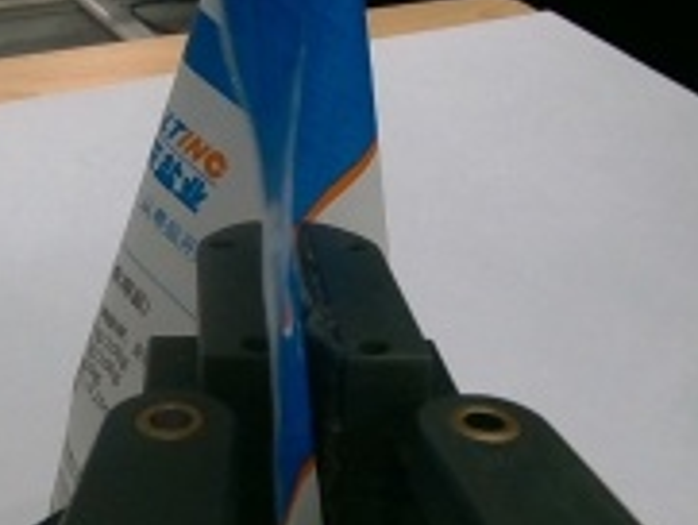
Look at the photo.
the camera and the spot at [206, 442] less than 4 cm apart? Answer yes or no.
no

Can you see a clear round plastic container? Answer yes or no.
no

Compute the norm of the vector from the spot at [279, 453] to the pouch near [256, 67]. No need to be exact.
4 cm

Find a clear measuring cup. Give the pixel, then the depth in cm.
I'd need a view that shows the clear measuring cup, and this one doesn't.

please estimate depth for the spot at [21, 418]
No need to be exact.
23 cm

